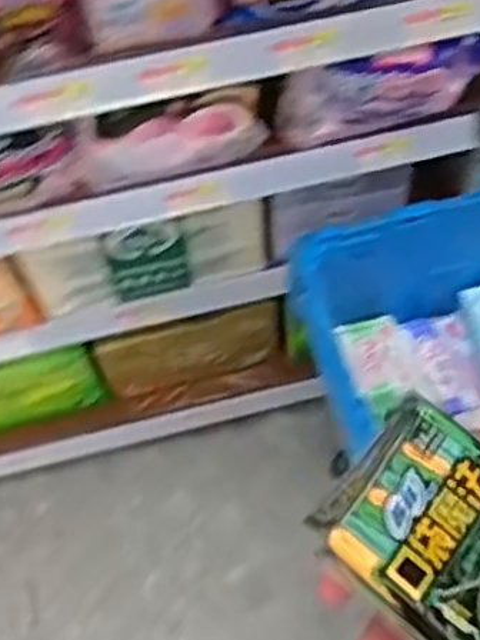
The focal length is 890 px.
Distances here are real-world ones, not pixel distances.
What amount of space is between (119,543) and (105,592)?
0.245ft

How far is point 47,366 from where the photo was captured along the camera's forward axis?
1241mm

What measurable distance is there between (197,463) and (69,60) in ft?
2.928

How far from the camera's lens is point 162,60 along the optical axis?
763 millimetres

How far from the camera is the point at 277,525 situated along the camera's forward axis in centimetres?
151.3

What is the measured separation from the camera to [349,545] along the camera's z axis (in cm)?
32.3

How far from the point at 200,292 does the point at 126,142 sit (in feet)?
1.123

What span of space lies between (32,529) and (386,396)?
774 mm

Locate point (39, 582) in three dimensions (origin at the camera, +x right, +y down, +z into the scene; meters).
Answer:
(-0.320, 0.414, 1.487)

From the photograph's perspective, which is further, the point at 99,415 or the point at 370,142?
the point at 99,415

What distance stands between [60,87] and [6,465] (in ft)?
2.778

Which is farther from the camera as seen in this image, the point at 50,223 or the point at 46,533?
the point at 46,533

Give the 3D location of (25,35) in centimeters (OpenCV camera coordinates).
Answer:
(-17.7, -23.4, 71.3)

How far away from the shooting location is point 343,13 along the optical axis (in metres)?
0.763

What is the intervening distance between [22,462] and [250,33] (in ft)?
3.056

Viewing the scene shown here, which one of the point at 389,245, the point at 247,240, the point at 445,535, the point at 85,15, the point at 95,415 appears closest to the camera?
the point at 445,535

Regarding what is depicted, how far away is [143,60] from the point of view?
75.8cm

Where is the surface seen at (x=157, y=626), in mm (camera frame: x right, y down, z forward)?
(-129, 479, 1476)

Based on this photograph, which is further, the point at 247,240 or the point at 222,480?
the point at 222,480

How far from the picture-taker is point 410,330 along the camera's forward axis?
103.6 cm

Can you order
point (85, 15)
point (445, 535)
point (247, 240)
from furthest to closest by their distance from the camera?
1. point (247, 240)
2. point (85, 15)
3. point (445, 535)

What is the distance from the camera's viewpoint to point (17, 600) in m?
1.492

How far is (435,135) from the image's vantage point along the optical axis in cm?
94.8
